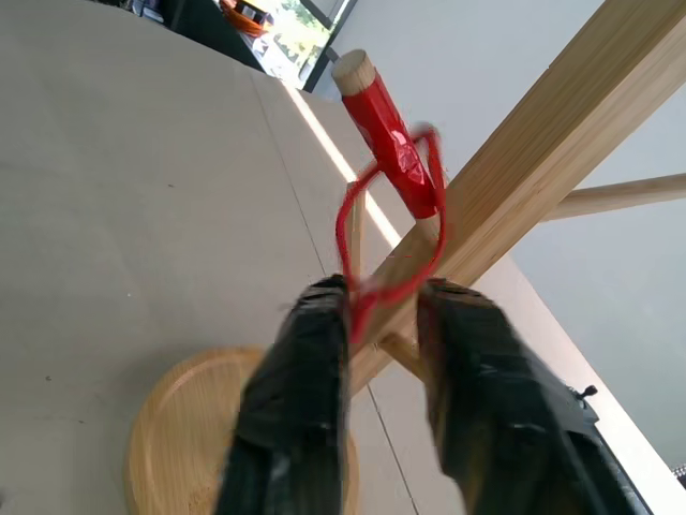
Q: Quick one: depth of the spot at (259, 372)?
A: 7 cm
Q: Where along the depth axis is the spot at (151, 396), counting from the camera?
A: 21 cm
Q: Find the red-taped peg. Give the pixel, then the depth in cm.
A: (386, 135), 9 cm
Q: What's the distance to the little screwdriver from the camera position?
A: No little screwdriver visible
